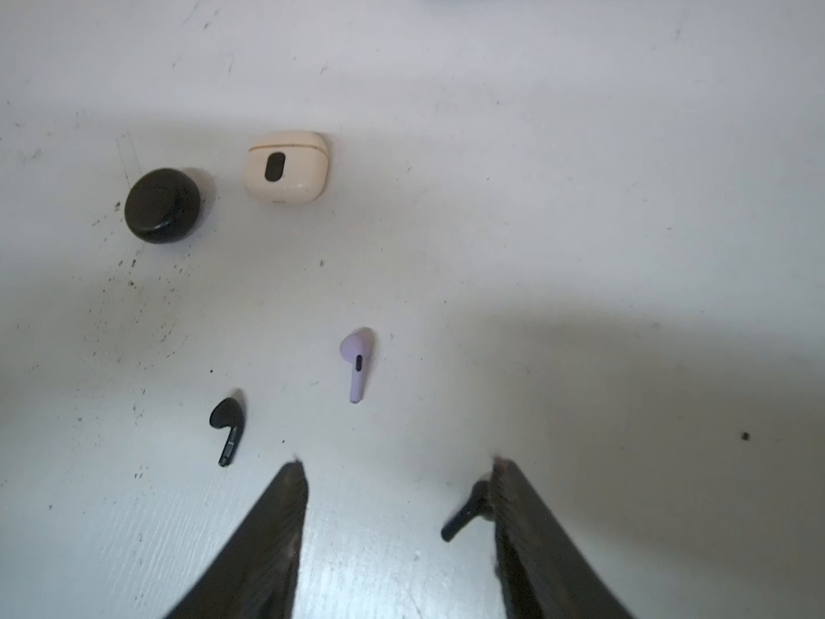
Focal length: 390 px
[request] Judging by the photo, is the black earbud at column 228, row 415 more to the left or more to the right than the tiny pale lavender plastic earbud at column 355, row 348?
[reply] left
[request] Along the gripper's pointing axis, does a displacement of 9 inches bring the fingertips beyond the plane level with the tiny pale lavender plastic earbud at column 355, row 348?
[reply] yes
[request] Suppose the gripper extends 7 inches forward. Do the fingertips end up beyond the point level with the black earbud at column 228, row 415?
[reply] yes
